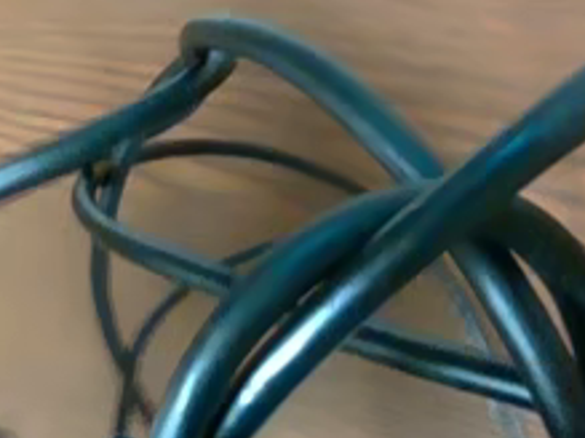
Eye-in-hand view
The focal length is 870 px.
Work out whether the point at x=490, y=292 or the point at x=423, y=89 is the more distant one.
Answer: the point at x=423, y=89
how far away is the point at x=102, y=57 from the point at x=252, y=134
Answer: 0.125 metres
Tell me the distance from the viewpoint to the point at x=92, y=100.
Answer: 0.474 metres
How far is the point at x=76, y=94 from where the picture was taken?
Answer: 0.482 metres
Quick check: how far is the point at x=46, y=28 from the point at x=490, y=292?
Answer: 0.462 metres
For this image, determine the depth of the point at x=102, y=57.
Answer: 0.477 metres
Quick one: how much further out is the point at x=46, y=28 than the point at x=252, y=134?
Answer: 0.110 metres
